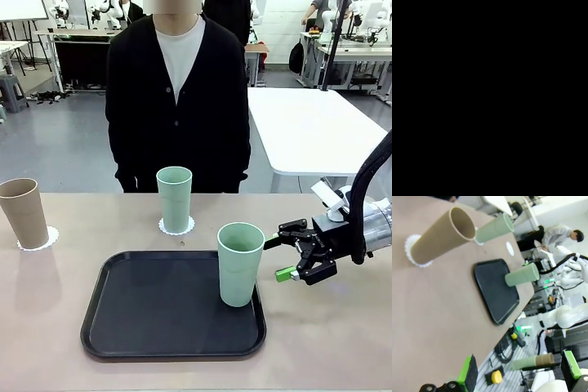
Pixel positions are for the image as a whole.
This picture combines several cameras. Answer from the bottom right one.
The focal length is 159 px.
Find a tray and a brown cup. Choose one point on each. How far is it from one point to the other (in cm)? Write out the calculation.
Tray: at (495, 290), depth ≈ 68.8 cm
Brown cup: at (443, 237), depth ≈ 28.5 cm
Gap in the image plane ≈ 11.0 cm
Depth gap = 68.8 - 28.5 = 40.3 cm
Total distance = √(gap in the image plane² + depth gap²) = √(11.0² + 40.3²) = 41.8 cm
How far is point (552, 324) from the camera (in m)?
1.092
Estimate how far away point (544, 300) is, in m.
2.516
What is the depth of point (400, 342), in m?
0.267
